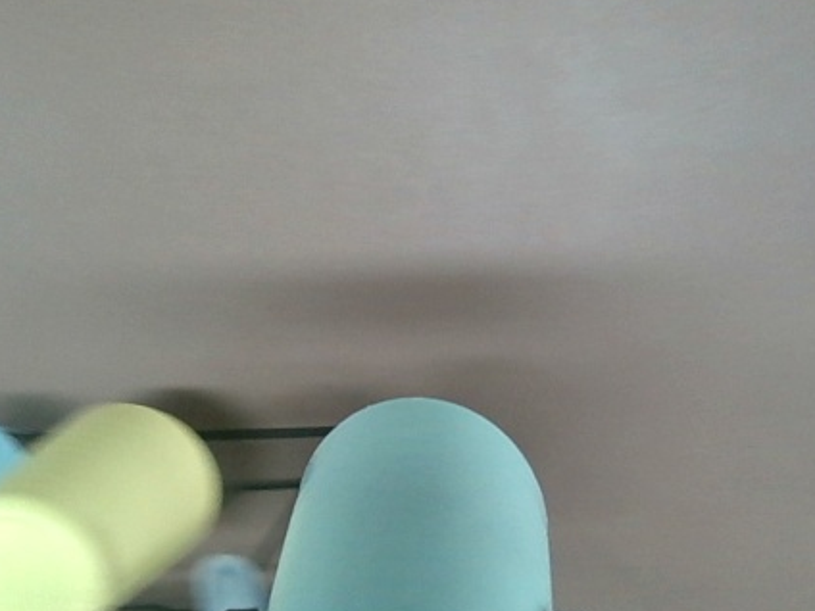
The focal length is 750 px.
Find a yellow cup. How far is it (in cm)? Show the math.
Location: (77, 521)
Edges: (22, 458), (133, 596)
Size in the image = √((133 − 22)² + (596 − 458)²) = 177 px
Real size ≈ 6.4 cm
Depth = focal length × real size ÷ size in the image = 750 × 6.4 ÷ 177 = 27.1 cm
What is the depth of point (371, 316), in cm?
38.4
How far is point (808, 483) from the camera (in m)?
0.398
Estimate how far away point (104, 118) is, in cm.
36.5
